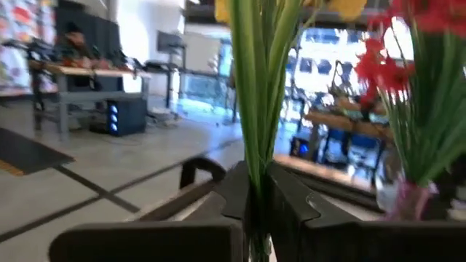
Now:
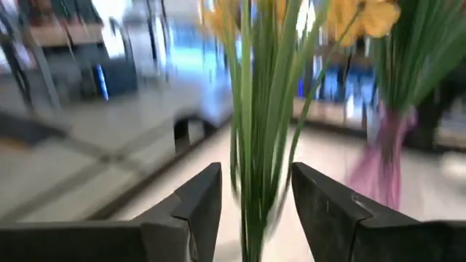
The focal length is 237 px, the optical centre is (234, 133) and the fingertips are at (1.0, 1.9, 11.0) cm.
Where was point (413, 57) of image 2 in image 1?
[431, 127]
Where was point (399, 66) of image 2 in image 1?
[419, 134]
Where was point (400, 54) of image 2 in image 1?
[419, 122]
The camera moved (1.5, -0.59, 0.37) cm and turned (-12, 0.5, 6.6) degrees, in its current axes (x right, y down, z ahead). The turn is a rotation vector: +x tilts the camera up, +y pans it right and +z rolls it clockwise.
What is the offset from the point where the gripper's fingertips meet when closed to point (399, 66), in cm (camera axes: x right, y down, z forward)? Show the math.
Same point in image 1: (419, 134)
Lens distortion: small, but the shift is too small to rely on once the turn is undone
Estimated depth ≈ 20.0 cm
Right of the camera ≈ 14.1 cm
Down from the camera ≈ -5.8 cm
Offset = (right, down, depth) − fingertips = (14.1, -5.8, 20.0) − (1.0, 1.9, 11.0) = (13.1, -7.7, 9.0) cm
Between the fingers? no
